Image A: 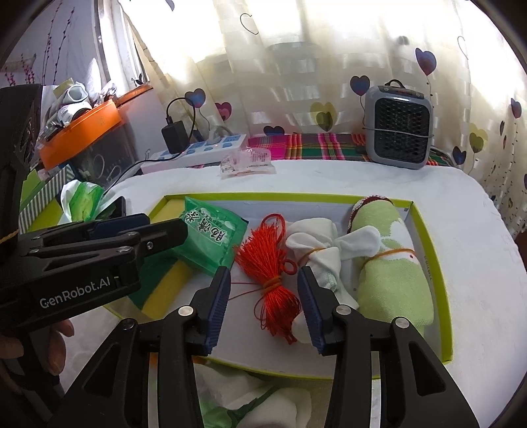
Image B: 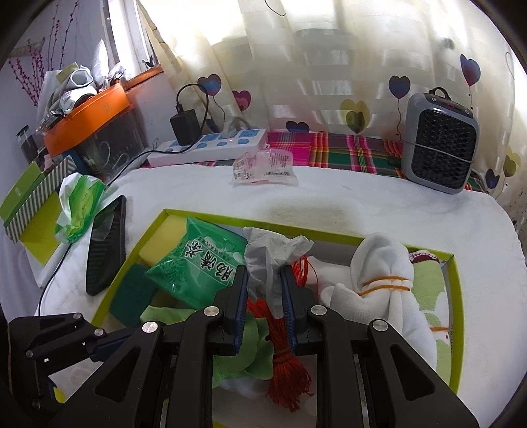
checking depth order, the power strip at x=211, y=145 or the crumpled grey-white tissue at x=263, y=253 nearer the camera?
crumpled grey-white tissue
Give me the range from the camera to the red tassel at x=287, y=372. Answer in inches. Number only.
3.6
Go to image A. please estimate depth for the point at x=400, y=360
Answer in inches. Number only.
1.7
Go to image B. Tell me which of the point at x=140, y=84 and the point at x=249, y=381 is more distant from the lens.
point at x=140, y=84
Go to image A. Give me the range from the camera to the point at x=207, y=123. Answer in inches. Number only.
16.3
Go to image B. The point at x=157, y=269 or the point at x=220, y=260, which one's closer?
point at x=157, y=269
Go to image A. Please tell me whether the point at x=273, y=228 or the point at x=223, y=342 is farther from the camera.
point at x=273, y=228
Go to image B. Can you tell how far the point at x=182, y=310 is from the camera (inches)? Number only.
5.0
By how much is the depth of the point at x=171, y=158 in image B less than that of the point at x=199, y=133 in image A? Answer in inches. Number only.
4.1
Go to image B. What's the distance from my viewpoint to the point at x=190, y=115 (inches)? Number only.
13.0
